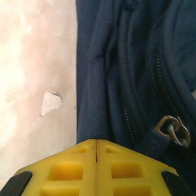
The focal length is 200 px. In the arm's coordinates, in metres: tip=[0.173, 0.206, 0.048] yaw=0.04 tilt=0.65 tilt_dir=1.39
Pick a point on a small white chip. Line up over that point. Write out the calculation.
Small white chip: at (51, 102)
Going straight down, the gripper lands at: (85, 139)
Error right in the picture ≈ -0.022 m
Error up in the picture ≈ 0.024 m
Picture right, in the arm's axes = (cos(yaw), sin(yaw)) = (cos(0.04), sin(0.04)) = (0.999, 0.040)
Picture up, in the arm's axes = (-sin(yaw), cos(yaw)) = (-0.040, 0.999)
Move = error right × picture right + error up × picture up = -0.022 × (0.999, 0.040) + 0.024 × (-0.040, 0.999) = (-0.023, 0.023) m
New position = tip + move = (0.173, 0.206) + (-0.023, 0.023) = (0.150, 0.229) m
Distance to move = √((-0.023)² + 0.023²) = 0.033 m
Lined up to begin with (within 0.02 m)? 0.033 ≥ 0.02, so no
